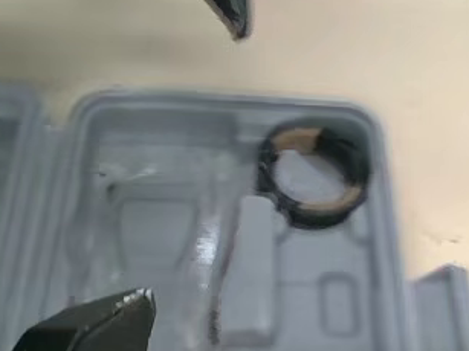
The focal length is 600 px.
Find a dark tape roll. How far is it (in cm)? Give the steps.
Location: (336, 141)
Edges: (258, 173), (370, 173)
Size in the image = 370 − 258 = 112 px
Real size ≈ 4.2 cm
Distance = focal length × real size ÷ size in the image = 600 × 4.2 ÷ 112 = 22.5 cm
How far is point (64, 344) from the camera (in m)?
0.07
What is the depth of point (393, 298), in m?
0.20
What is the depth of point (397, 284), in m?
0.20
